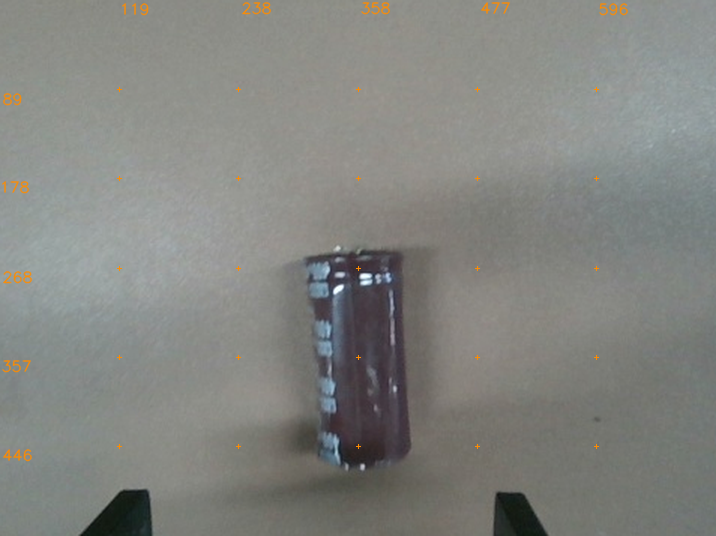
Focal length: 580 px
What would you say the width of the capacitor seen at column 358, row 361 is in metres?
Probably around 0.025 m.
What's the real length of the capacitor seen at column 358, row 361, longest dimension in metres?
It's about 0.062 m long.
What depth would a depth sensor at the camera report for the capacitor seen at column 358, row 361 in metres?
I'd say 0.162 m.
